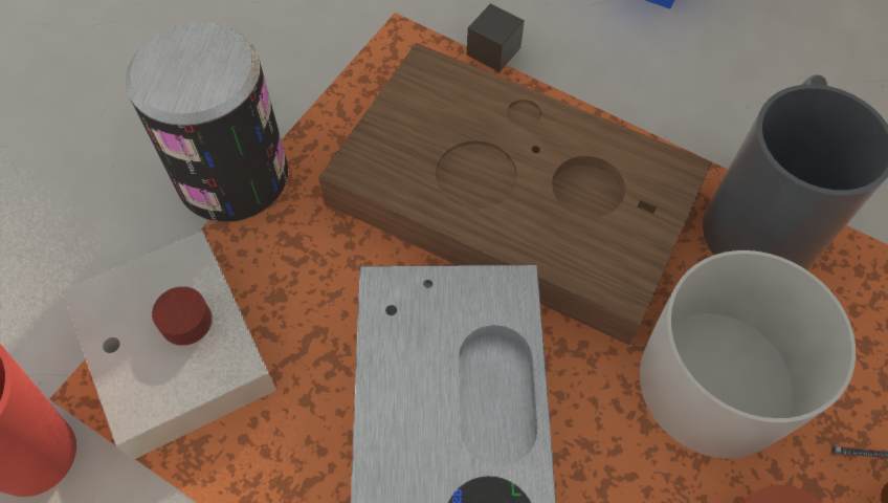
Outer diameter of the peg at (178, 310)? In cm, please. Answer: 2.9cm
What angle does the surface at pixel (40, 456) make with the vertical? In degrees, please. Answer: 5°
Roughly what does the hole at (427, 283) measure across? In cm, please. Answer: 0.5cm
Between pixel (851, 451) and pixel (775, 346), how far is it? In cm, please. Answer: 7.0cm
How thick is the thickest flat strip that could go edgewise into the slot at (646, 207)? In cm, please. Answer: 0.6cm
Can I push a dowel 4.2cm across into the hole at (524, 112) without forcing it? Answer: no
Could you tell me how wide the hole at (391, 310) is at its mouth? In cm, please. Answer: 0.6cm
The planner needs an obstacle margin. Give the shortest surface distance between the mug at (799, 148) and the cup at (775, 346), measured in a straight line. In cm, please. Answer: 2.8cm
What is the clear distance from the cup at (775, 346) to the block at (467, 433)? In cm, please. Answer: 6.1cm
